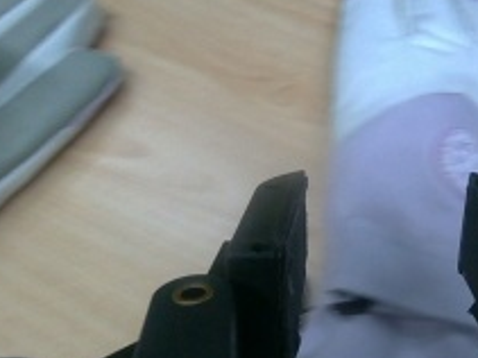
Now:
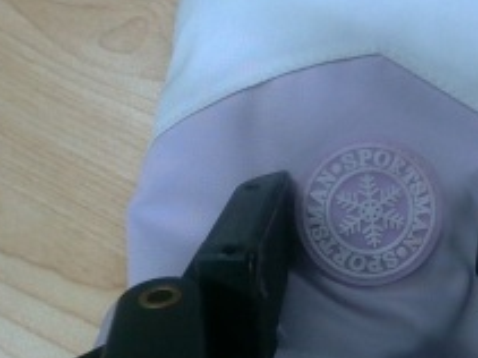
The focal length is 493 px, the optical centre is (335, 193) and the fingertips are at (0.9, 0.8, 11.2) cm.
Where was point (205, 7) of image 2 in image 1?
[363, 70]
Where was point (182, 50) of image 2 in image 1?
[350, 93]
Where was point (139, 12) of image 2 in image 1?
[291, 81]
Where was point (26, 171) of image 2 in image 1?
[236, 172]
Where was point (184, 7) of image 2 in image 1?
[344, 72]
